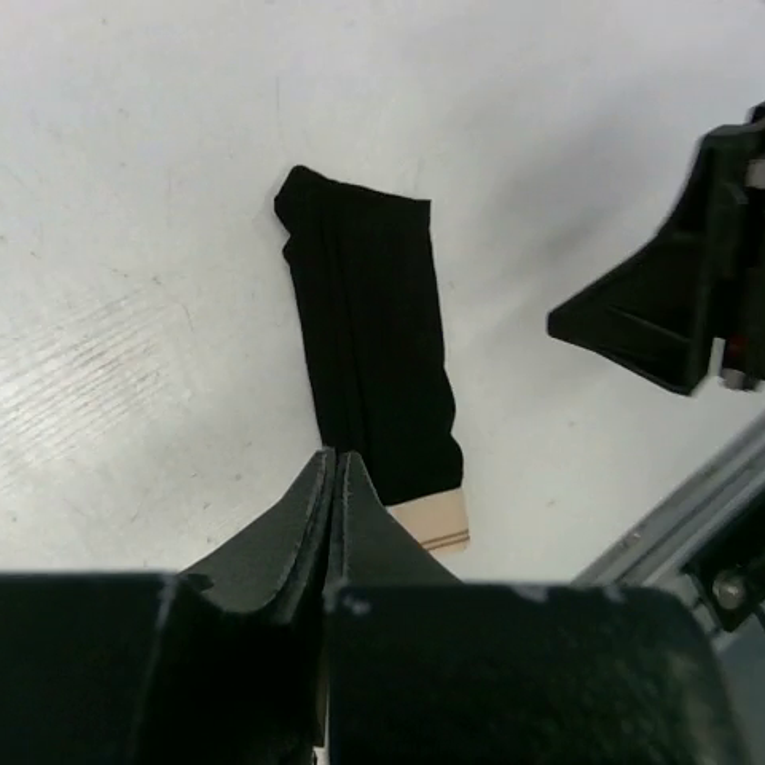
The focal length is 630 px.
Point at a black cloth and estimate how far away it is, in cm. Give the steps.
Location: (357, 247)
Edge pixels: (348, 185), (410, 499)
Size in pixels = √((410 - 348)² + (499 - 185)²) = 320 px
Physical size ≈ 19.6 cm
Depth = focal length × physical size / size in pixels = 630 × 19.6 / 320 = 38.6 cm
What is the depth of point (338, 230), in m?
0.379
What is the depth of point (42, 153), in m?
0.333
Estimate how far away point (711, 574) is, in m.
0.471
